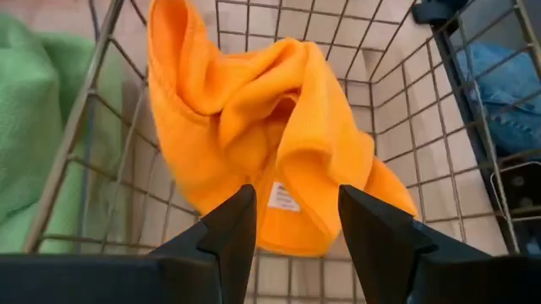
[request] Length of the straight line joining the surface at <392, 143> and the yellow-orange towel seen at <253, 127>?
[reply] 139 millimetres.
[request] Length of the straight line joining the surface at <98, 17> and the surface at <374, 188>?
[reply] 309 millimetres.
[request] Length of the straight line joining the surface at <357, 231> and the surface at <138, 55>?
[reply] 266 millimetres.
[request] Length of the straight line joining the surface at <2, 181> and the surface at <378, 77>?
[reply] 302 millimetres.
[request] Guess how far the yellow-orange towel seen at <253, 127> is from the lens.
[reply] 203 millimetres.
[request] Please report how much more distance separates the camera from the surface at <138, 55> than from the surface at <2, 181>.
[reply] 128 millimetres.
